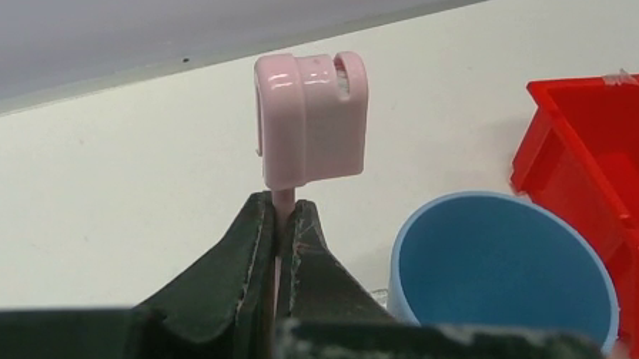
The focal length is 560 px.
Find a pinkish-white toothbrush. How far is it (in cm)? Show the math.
Position in the image: (311, 121)
Opposite edges: (258, 140), (365, 134)
Apparent size = √((365 - 258)² + (140 - 134)²) = 107 px
Actual size ≈ 2.2 cm
Depth = focal length × actual size / apparent size = 560 × 2.2 / 107 = 11.5 cm
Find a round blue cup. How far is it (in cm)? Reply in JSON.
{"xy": [497, 268], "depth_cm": 27.0}
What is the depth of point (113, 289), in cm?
35.3
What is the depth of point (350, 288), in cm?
8.7
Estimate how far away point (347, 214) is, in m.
0.40
